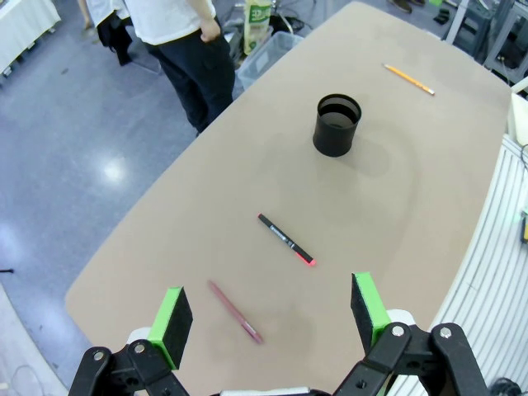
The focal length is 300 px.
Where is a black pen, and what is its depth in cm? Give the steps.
Pixel: (286, 239)
Edge pixels: (258, 214), (314, 265)
Apparent size = √((314 - 258)² + (265 - 214)²) = 76 px
True size ≈ 13.6 cm
Depth = focal length × true size / apparent size = 300 × 13.6 / 76 = 53.7 cm
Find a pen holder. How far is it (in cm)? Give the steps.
Pixel: (338, 110)
Edge pixels: (316, 122), (356, 128)
Apparent size = √((356 - 316)² + (128 - 122)²) = 40 px
True size ≈ 7.4 cm
Depth = focal length × true size / apparent size = 300 × 7.4 / 40 = 55.5 cm
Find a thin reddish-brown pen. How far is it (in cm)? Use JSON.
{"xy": [228, 304], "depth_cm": 49.5}
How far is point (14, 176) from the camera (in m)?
1.793
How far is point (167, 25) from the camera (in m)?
0.888
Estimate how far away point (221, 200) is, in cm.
57.4
